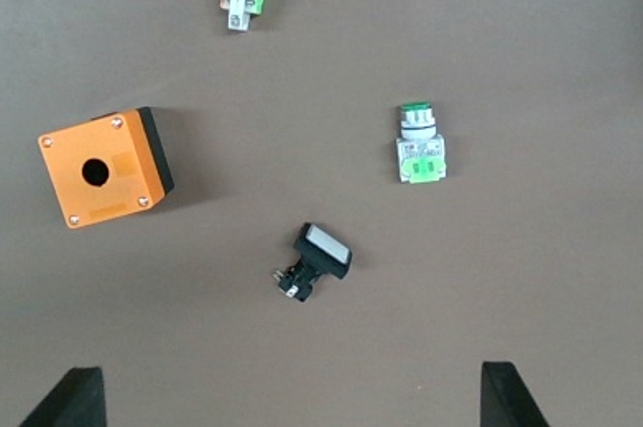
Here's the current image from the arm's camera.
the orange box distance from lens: 488 mm
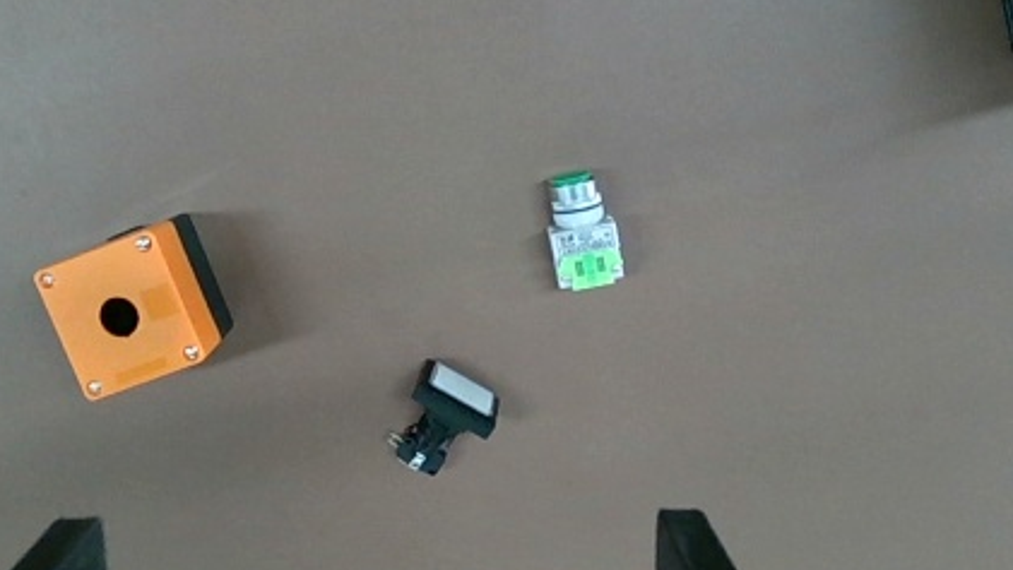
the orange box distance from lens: 496 mm
